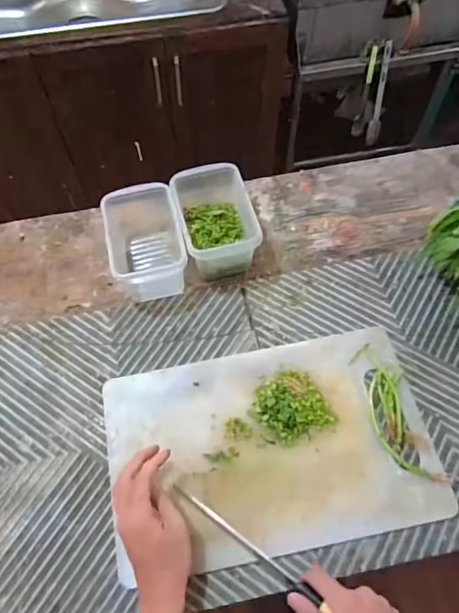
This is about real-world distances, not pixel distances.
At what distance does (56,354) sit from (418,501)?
503mm

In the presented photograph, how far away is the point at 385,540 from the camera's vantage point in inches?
22.69

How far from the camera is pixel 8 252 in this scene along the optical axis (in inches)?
30.44

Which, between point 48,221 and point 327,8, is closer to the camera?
point 48,221

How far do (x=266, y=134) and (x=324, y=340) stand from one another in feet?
3.339

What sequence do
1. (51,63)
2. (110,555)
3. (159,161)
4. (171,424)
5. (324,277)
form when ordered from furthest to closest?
(159,161) → (51,63) → (324,277) → (171,424) → (110,555)

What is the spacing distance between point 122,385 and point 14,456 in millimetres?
160

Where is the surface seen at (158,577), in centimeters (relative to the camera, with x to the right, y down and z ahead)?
(-7.2, 26.8, 48.4)

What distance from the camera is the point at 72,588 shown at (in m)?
0.552

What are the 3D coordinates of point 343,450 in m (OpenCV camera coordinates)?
(0.140, 0.179, 0.615)

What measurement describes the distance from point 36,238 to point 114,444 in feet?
1.229

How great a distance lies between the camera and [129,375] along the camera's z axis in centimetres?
67.0

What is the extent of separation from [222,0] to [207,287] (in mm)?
922

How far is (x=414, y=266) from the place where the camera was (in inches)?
29.26

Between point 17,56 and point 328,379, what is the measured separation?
3.687 ft

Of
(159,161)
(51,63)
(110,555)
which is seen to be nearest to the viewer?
(110,555)

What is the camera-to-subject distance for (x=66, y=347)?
68.8 cm

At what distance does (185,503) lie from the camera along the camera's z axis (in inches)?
22.67

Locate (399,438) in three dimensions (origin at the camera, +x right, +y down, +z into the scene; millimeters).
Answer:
(211, 165, 620)

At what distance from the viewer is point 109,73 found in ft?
4.208

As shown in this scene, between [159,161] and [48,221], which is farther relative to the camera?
[159,161]

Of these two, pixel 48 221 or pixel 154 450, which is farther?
pixel 48 221

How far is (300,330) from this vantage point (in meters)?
0.699
